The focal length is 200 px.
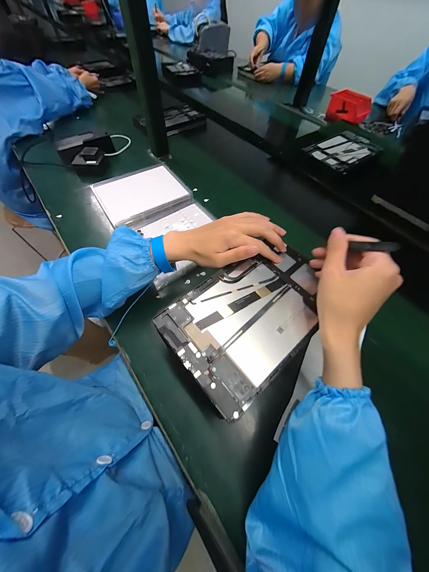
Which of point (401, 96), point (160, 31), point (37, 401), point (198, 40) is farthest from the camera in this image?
point (160, 31)

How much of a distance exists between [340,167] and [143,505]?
842 millimetres

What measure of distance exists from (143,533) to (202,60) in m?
1.719

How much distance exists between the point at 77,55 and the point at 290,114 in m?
1.301

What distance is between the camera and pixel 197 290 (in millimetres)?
281

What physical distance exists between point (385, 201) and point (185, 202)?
52.9 cm

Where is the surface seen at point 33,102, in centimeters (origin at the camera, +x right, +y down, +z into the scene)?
(-60.3, -61.2, 66.6)

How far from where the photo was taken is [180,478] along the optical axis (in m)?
0.387

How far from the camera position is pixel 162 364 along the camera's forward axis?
33.2 centimetres

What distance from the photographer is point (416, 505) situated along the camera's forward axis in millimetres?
332

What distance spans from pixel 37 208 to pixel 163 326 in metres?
1.017

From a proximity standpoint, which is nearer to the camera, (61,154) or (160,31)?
(61,154)

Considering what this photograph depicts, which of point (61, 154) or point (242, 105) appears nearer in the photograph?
point (61, 154)

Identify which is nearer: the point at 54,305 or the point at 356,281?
the point at 356,281

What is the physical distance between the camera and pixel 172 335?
24.8 cm

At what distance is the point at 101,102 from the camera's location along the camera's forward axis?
0.839m

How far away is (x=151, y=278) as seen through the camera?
0.338 metres

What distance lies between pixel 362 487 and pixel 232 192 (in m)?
0.613

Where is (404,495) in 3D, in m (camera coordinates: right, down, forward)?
(0.327, 0.361, 0.344)

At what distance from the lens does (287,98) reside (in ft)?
3.402

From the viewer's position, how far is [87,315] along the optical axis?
37.9 cm

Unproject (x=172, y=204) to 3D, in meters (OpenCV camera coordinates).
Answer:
(-0.104, -0.205, 0.501)

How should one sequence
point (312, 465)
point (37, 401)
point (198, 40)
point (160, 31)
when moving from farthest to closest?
point (160, 31), point (198, 40), point (37, 401), point (312, 465)
